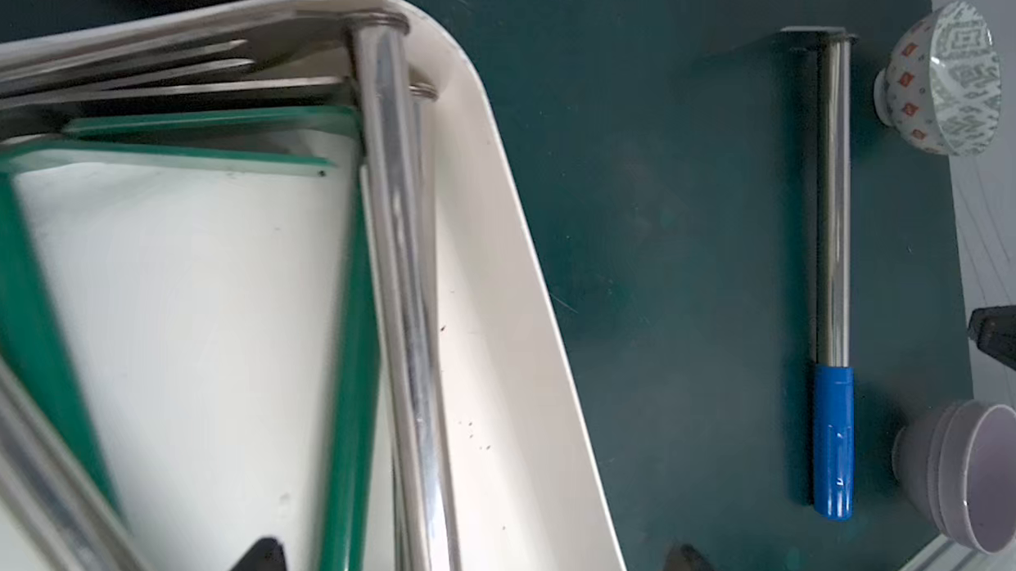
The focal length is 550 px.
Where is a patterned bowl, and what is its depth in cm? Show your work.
Pixel: (936, 88)
Edge pixels: (911, 144), (987, 24)
Apparent size = √((987 − 911)² + (144 − 24)²) = 142 px
Physical size ≈ 11.1 cm
Depth = focal length × physical size ÷ apparent size = 550 × 11.1 ÷ 142 = 43.0 cm
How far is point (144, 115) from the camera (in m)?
0.186
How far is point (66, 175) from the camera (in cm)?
21.9
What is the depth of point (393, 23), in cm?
20.2
